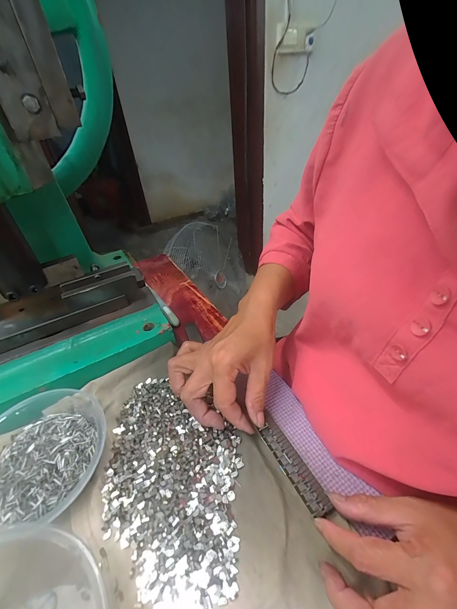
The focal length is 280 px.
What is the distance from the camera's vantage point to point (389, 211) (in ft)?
0.649

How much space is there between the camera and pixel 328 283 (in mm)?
248

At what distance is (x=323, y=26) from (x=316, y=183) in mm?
1288

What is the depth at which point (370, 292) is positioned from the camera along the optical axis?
209 mm

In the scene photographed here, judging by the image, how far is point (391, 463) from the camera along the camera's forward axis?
218 mm

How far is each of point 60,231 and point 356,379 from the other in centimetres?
45.3

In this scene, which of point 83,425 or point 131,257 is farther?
point 131,257

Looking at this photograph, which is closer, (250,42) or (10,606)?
(10,606)

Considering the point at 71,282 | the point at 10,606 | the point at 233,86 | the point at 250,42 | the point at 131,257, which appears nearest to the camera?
the point at 10,606

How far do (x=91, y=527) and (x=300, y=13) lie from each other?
1.618 metres

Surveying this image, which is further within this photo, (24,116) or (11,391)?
(11,391)

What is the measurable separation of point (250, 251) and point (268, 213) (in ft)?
1.059

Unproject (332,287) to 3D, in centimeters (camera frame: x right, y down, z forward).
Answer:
(9.2, -1.5, 24.4)

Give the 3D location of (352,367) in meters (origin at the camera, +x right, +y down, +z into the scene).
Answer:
(0.119, 0.060, 0.265)

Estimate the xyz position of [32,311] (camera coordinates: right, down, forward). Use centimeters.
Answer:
(-24.2, 0.9, 34.3)

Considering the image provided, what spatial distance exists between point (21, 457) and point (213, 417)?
0.598ft

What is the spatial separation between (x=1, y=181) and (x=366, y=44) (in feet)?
5.477

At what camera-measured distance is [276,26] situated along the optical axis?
110.2cm

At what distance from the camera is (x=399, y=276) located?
0.193 meters

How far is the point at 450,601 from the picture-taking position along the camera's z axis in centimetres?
15.9

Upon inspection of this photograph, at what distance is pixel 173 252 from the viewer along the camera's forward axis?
1.107 meters

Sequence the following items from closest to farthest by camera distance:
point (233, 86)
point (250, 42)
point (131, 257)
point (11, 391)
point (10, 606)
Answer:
point (10, 606) < point (11, 391) < point (250, 42) < point (233, 86) < point (131, 257)

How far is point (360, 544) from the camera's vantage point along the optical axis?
0.186 meters
